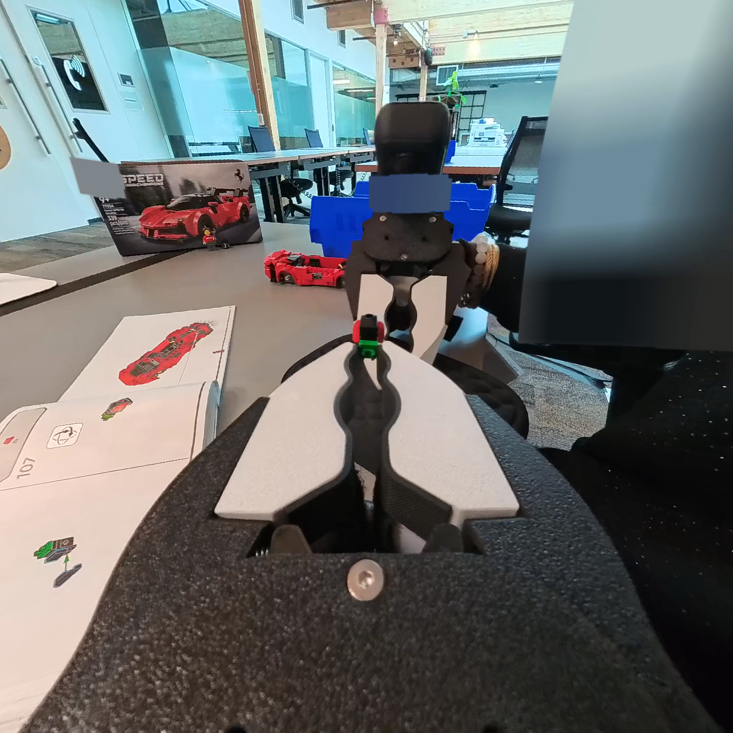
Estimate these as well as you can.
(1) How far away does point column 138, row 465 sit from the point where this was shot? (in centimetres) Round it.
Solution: 19 centimetres
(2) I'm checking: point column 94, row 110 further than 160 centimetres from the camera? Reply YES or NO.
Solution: YES
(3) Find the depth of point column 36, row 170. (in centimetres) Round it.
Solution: 343 centimetres
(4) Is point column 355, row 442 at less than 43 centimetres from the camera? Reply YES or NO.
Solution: YES
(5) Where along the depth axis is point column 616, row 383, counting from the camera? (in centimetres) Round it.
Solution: 32 centimetres
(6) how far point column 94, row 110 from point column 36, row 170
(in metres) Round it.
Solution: 1.08 metres
